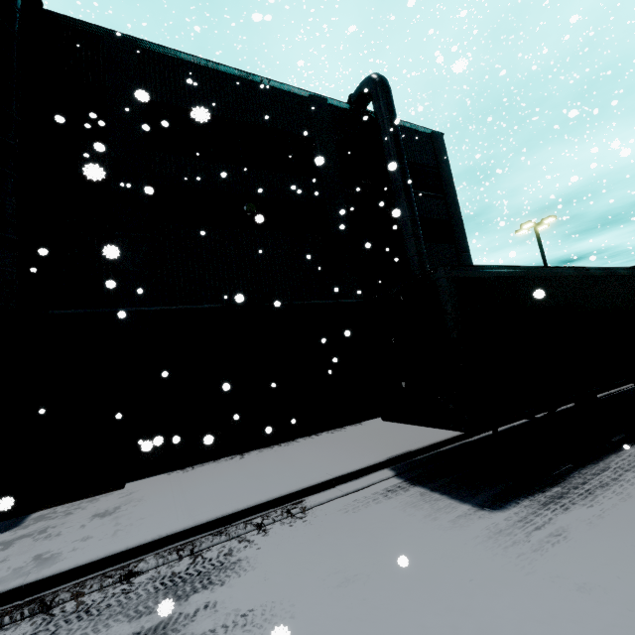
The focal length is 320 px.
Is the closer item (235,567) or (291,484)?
(235,567)

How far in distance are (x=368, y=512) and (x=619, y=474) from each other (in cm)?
443

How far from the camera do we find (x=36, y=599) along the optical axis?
14.1 ft

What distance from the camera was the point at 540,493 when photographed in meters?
5.29

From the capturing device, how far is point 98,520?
6.31 meters

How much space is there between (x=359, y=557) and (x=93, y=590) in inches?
146

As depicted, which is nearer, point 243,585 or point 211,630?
point 211,630

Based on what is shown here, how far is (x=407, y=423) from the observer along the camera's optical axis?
6496 millimetres

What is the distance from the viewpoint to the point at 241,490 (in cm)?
677

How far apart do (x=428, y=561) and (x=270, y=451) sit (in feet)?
21.6

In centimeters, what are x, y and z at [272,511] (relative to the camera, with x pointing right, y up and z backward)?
(-85, -364, -596)

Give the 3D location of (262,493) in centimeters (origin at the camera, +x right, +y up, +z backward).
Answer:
(-110, -352, -634)

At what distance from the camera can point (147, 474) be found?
8.98 meters

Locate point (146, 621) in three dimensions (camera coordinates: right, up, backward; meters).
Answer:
(-1.98, -3.52, -3.68)

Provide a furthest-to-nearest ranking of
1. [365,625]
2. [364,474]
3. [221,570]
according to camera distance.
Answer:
[364,474], [221,570], [365,625]

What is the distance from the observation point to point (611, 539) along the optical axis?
3898 mm

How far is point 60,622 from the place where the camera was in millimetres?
3879

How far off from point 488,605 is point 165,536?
4734 mm

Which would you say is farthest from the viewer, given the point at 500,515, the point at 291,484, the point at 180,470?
the point at 180,470

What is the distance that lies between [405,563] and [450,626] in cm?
75

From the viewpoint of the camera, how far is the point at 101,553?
4863 millimetres

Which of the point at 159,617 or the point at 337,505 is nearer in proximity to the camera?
the point at 159,617

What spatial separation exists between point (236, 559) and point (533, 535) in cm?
413
